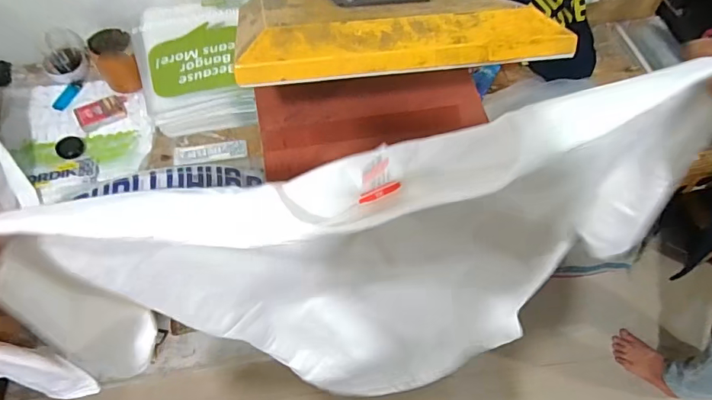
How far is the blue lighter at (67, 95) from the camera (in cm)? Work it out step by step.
Endpoints: (80, 79), (56, 110)
True size: about 8.2 cm
Size in the image = sqrt((80 - 56)^2 + (110 - 79)^2) = 39 px
Focal length: about 480 px
Distance from the camera = focal length * true size / size in the image = 480 * 8.2 / 39 = 100.9 cm
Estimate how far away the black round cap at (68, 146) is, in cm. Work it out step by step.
Endpoints: (54, 148), (85, 148)
True size: about 6.1 cm
Size in the image = 85 - 54 = 31 px
Distance from the camera = focal length * true size / size in the image = 480 * 6.1 / 31 = 94.5 cm
